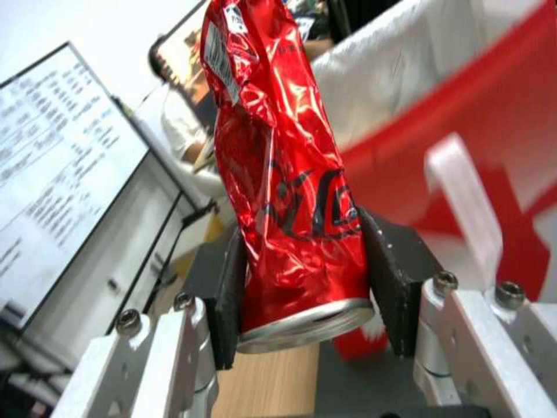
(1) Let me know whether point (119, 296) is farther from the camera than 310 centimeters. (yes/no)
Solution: No
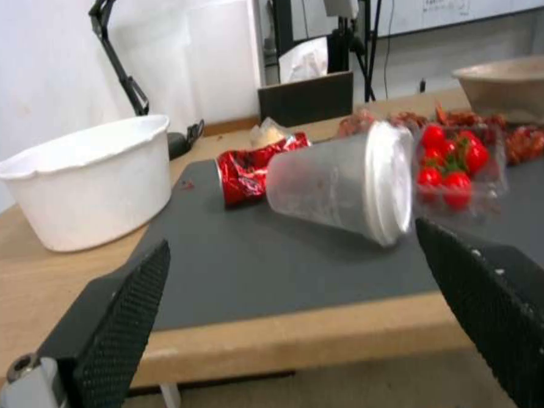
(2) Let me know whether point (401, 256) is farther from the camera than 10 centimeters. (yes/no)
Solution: Yes
